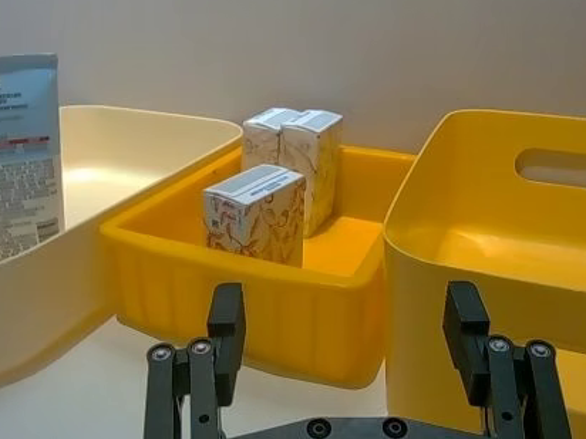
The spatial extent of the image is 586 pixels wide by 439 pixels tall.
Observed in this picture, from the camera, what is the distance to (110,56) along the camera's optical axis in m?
0.605

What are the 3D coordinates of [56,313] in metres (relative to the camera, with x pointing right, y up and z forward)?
(-0.144, -0.057, 0.348)

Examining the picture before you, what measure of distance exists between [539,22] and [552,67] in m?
0.038

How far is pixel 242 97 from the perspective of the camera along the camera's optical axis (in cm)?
56.1

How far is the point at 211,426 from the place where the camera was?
5.16 inches

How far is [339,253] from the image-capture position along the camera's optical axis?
477 millimetres

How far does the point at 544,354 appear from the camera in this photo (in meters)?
0.144

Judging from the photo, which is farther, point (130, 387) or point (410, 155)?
point (410, 155)

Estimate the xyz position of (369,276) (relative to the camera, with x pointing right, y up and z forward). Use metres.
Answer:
(0.042, -0.031, 0.307)

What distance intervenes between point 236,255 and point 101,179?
0.356m

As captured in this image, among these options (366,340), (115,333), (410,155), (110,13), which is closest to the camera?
(366,340)

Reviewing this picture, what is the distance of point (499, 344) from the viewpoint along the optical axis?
0.148 m

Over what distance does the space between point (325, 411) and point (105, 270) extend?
0.168 meters

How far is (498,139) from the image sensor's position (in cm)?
47.2

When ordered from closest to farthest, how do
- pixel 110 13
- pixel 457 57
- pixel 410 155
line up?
pixel 457 57, pixel 410 155, pixel 110 13

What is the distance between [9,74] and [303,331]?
23.7 centimetres

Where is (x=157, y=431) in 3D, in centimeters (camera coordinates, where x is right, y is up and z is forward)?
(-3.1, -4.8, 12.9)

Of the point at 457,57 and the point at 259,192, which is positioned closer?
the point at 259,192

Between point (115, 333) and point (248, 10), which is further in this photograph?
point (248, 10)

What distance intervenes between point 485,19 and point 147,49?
0.341 m

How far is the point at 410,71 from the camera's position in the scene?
485 millimetres

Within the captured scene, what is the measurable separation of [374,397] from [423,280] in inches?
4.76

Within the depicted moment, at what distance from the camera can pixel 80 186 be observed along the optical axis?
61.5cm
